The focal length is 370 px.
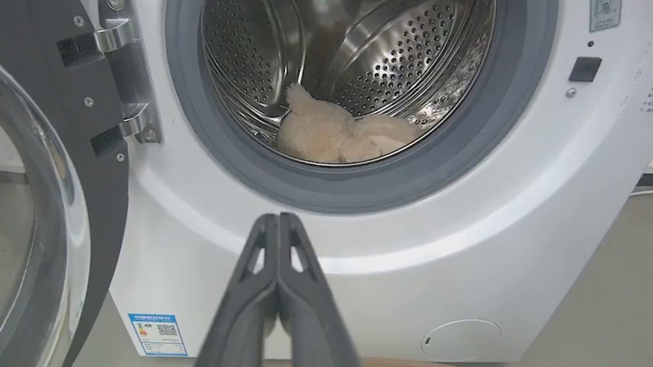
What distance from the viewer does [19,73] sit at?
0.710 feet

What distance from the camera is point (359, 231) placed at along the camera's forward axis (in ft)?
1.465

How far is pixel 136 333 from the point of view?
0.515m

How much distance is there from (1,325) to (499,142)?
1.532 ft

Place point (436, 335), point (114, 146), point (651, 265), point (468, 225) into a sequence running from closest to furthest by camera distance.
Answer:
point (114, 146), point (468, 225), point (436, 335), point (651, 265)

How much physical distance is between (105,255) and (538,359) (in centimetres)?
68.3

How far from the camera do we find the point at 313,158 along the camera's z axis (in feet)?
1.718

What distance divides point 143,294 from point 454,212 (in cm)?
40.9

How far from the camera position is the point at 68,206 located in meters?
0.207

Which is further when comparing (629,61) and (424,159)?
(424,159)

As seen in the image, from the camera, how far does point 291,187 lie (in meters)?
0.411

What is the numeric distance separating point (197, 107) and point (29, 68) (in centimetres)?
14.5

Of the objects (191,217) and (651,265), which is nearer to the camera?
(191,217)

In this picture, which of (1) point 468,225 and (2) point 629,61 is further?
(1) point 468,225

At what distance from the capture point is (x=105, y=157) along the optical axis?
0.293 m

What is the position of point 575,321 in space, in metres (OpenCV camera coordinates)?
(0.459, 0.256, 0.702)

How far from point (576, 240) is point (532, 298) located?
4.08 inches

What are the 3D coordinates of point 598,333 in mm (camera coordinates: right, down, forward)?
(488, 271, 681)

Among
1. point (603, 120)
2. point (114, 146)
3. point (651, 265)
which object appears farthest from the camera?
point (651, 265)

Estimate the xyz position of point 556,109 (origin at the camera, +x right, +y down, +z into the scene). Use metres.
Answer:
(0.218, -0.071, 0.374)

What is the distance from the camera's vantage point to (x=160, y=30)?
12.30 inches

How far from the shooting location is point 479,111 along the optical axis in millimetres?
404

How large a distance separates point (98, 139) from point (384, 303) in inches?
15.34
